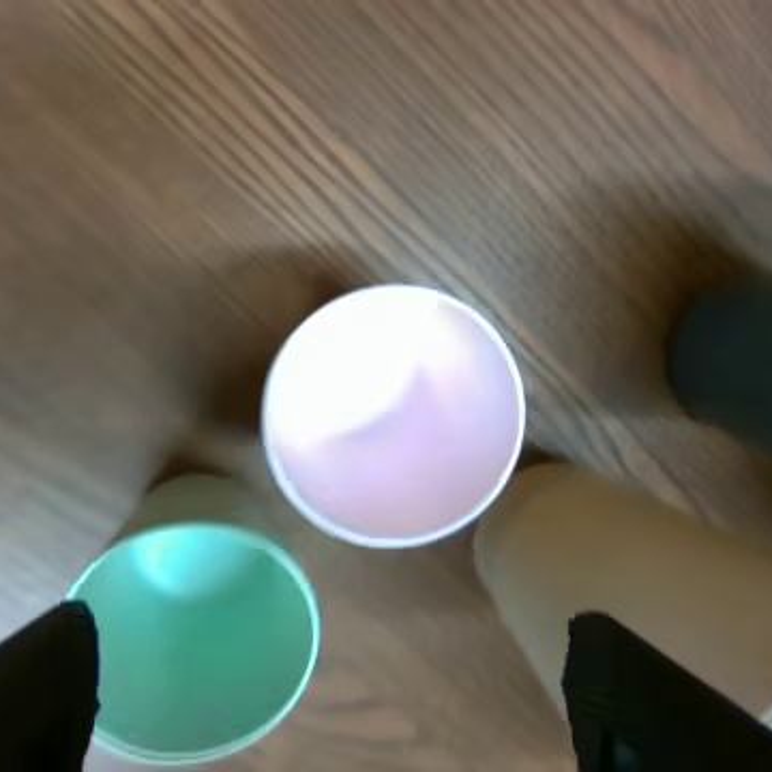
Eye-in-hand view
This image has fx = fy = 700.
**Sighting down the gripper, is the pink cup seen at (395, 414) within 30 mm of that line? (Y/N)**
N

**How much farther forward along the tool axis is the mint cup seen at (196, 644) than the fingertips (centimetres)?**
It's 12.2 cm.

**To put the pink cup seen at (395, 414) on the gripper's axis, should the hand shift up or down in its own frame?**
For pointing at the pink cup seen at (395, 414), the required vertical shift in the gripper's own frame is down.

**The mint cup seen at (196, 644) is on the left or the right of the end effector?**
The mint cup seen at (196, 644)? left.

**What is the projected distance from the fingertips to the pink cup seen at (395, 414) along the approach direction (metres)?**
The pink cup seen at (395, 414) is 0.171 m ahead.

